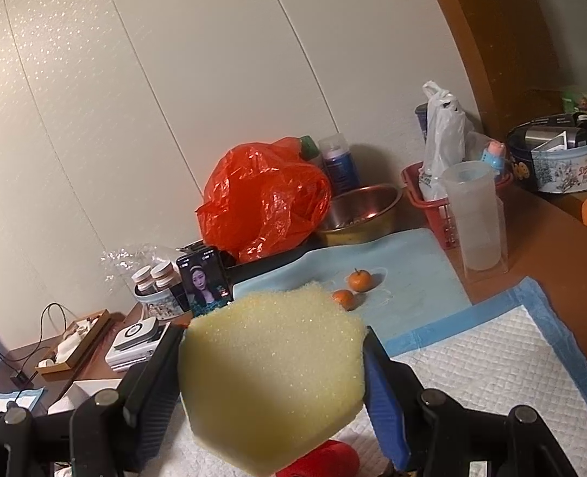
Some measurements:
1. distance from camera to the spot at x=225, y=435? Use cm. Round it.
Close to 9 centimeters.
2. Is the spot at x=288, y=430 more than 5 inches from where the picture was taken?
No.
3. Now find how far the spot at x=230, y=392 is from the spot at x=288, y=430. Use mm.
roughly 22 millimeters
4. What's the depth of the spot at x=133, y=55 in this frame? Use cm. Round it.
I'd estimate 72 centimeters.
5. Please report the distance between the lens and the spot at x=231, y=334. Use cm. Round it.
Around 11 centimeters.
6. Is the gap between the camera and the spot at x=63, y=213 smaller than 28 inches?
No.
